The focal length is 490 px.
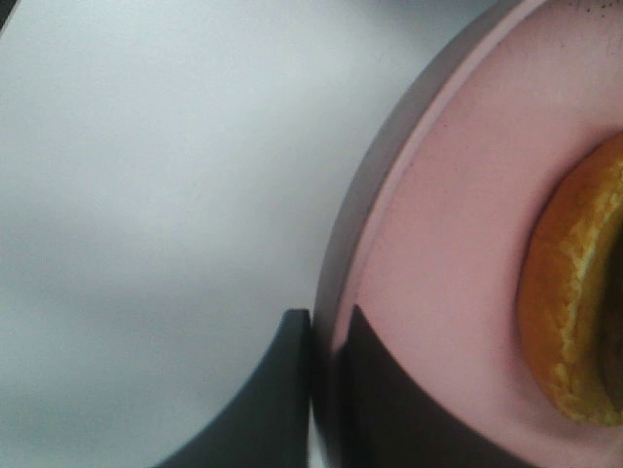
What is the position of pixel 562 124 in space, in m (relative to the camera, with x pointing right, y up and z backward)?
(0.065, 0.024, -0.127)

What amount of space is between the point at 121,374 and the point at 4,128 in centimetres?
11.6

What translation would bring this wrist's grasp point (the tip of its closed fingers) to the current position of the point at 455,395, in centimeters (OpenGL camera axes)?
(3.4, -1.0, -1.7)

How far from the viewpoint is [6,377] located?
0.666ft

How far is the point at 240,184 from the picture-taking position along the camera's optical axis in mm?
229

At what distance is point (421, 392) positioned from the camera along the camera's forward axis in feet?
0.264

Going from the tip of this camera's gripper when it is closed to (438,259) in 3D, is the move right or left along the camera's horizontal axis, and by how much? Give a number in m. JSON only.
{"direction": "right", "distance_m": 0.027}

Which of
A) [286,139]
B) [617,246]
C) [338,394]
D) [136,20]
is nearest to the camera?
[338,394]

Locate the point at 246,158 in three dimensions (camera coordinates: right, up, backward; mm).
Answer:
(-31, 27, -228)

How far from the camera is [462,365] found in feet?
0.433

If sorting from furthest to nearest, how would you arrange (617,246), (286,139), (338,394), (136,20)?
(286,139)
(136,20)
(617,246)
(338,394)

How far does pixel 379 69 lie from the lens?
248 millimetres

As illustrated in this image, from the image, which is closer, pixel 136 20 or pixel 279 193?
pixel 136 20

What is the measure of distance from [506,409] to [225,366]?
0.147 meters

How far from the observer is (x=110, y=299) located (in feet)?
0.707

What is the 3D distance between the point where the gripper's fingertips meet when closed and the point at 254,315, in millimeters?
135

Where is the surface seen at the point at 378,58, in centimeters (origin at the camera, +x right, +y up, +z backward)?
(3.4, 8.0, -24.7)

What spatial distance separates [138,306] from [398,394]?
6.70 inches

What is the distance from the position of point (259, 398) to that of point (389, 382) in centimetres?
2.2

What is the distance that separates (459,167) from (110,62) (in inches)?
5.88

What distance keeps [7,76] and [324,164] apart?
0.452 ft

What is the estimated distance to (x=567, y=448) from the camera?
0.149 m

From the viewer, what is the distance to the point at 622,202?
127mm

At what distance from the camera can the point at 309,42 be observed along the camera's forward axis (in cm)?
23.0

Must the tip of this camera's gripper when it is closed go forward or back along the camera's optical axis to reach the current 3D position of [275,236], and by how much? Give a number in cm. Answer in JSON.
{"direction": "forward", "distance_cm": 12.6}

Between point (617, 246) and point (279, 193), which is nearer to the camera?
point (617, 246)
